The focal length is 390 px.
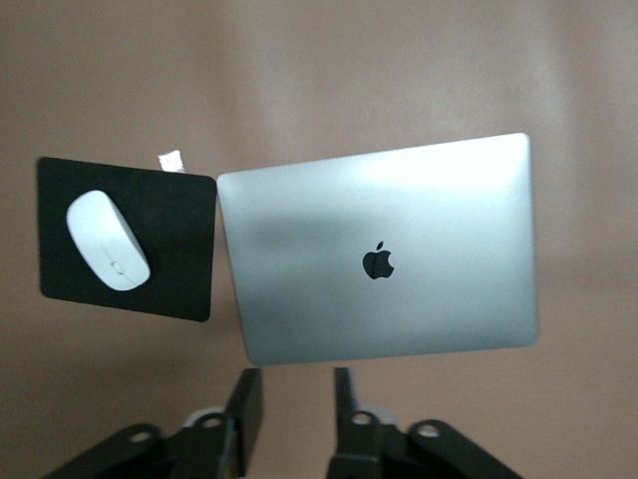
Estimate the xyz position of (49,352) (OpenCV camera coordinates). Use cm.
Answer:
(-32.9, 13.1, 46.2)

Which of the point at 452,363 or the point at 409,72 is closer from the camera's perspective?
the point at 409,72

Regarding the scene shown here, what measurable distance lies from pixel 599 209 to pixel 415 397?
0.868 ft

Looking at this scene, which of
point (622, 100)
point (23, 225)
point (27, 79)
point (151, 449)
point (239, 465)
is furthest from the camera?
point (23, 225)

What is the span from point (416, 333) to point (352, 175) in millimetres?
177

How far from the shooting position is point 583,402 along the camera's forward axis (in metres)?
0.401

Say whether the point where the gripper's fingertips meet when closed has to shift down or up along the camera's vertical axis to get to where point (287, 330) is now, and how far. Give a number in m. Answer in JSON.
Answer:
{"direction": "down", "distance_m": 0.031}

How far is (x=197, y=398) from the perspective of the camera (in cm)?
45.1

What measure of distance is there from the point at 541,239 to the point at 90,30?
49.6 centimetres

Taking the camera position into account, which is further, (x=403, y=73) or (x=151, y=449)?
(x=403, y=73)

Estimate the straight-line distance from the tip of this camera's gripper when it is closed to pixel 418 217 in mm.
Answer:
255

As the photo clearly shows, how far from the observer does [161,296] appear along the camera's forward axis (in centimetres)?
43.1

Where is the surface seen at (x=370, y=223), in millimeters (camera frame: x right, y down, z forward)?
(48, -21, 386)

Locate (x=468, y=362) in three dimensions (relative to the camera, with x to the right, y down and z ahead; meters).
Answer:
(0.154, 0.126, 0.407)

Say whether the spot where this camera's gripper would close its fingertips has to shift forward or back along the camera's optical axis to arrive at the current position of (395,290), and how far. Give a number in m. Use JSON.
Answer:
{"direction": "forward", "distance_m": 0.231}

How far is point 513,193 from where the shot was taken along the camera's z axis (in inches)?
14.41

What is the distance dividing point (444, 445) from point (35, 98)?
0.498 metres

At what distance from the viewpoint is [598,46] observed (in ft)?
1.113

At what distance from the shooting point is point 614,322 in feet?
1.254

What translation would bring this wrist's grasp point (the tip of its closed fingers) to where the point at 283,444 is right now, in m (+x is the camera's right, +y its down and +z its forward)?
(-0.035, 0.173, 0.286)

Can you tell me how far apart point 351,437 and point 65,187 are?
1.444ft

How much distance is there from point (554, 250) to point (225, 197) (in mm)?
333

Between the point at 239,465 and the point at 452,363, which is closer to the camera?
the point at 239,465

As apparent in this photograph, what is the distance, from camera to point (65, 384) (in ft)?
1.535

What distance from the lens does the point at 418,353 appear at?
1.337 feet

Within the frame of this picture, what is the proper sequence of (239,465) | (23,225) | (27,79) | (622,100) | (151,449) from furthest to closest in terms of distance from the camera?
(23,225), (27,79), (622,100), (239,465), (151,449)

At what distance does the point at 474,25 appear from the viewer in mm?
347
